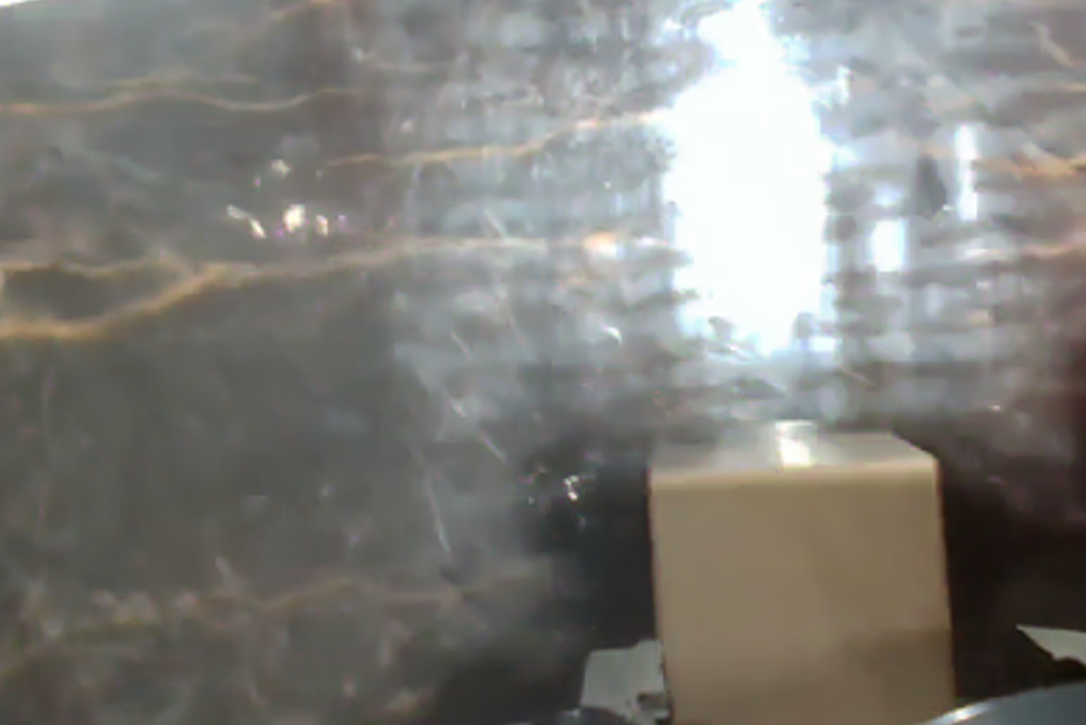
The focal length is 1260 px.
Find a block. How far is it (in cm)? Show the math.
Pixel: (799, 586)
Edge pixels: (656, 602), (946, 583)
Size in the image = √((946 - 656)² + (602 - 583)²) = 291 px
Real size ≈ 4.1 cm
Distance = focal length · real size / size in the image = 1260 · 4.1 / 291 = 17.8 cm
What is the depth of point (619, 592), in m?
0.252
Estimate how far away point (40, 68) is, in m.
0.256
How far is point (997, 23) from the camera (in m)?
0.246
